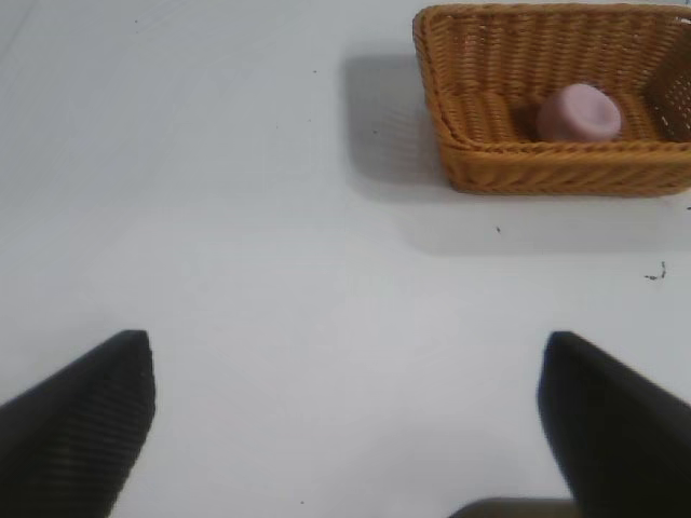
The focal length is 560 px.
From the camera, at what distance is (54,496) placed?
0.086m

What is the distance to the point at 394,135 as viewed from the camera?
1.547 feet

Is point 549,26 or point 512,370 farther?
point 549,26

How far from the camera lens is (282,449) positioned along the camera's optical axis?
0.317 meters

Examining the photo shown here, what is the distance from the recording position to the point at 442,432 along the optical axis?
1.080ft

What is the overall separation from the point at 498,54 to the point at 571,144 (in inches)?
5.36

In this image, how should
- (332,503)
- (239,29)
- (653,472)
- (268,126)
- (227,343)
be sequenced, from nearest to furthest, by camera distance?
(653,472), (332,503), (227,343), (268,126), (239,29)

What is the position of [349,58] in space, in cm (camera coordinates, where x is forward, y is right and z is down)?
(52.5, -0.3, -17.5)

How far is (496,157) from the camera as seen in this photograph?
0.373 meters

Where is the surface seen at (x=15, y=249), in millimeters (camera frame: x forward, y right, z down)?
(381, -228, 3)

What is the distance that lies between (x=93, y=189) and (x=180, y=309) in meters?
0.127

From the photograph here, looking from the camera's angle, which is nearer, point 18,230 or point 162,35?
point 18,230

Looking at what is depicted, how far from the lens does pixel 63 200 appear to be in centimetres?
40.8

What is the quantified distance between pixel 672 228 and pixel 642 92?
149mm

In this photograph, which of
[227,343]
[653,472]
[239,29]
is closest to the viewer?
[653,472]

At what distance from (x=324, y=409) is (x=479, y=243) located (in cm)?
16.9

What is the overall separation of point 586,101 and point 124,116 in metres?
0.371

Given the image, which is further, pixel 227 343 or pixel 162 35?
pixel 162 35

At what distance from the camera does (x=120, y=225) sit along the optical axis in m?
0.399

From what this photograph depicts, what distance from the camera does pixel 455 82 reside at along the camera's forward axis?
0.493 metres

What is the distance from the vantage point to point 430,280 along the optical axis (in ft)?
1.281

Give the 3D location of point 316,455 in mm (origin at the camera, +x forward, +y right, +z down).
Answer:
(316, -20, 119)

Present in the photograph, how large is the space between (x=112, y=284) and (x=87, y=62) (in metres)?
0.237
